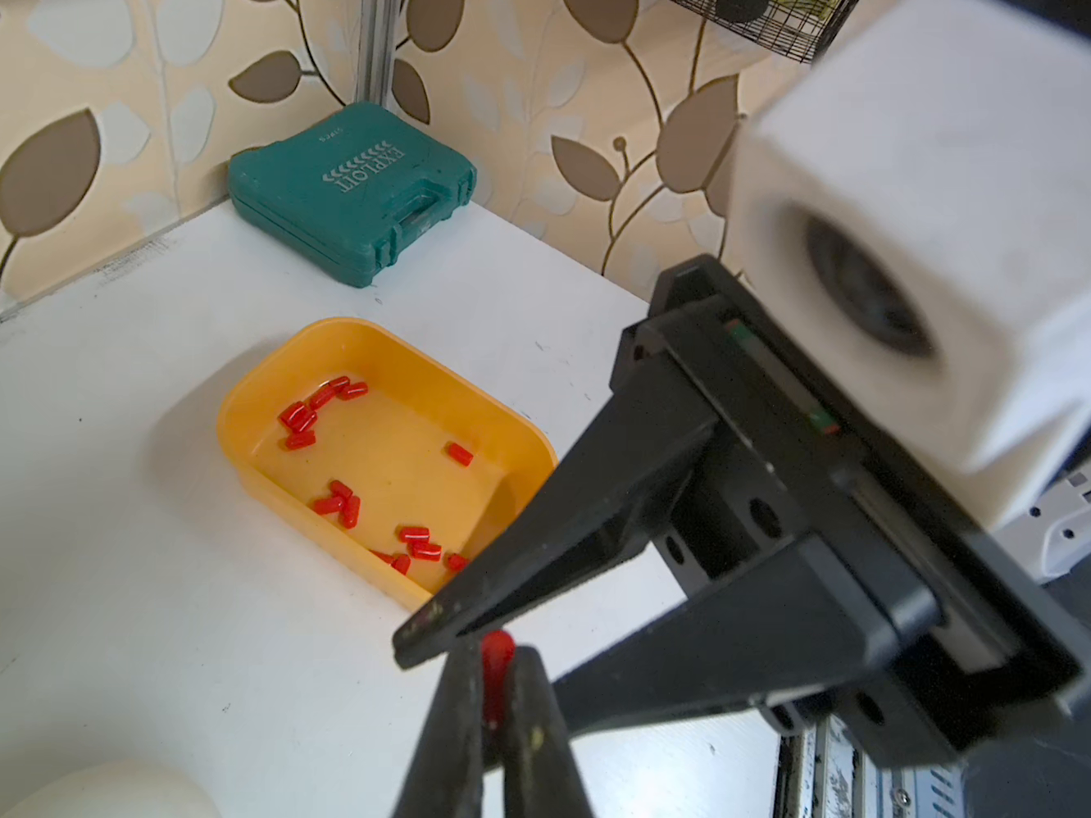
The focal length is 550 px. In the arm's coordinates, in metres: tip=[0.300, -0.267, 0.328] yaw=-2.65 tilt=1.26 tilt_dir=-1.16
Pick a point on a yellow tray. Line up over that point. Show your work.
Yellow tray: pixel (384, 435)
Spot straight below the gripper: (495, 674)
Offset right in the picture: about -0.027 m
Offset up in the picture: about 0.267 m
Picture right, in the arm's axes = (cos(yaw), sin(yaw)) = (cos(-2.65), sin(-2.65)) = (-0.882, -0.472)
Picture up, in the arm's axes = (-sin(yaw), cos(yaw)) = (0.472, -0.882)
Move = offset right * picture right + offset up * picture up = -0.027 * (-0.882, -0.472) + 0.267 * (0.472, -0.882) = (0.150, -0.223) m
New position = tip + move = (0.300, -0.267) + (0.150, -0.223) = (0.450, -0.490) m
Length of the move = sqrt(0.150^2 + (-0.223)^2) = 0.269 m
Lined up before the move (within 0.02 m)? 0.269 >= 0.02, so no
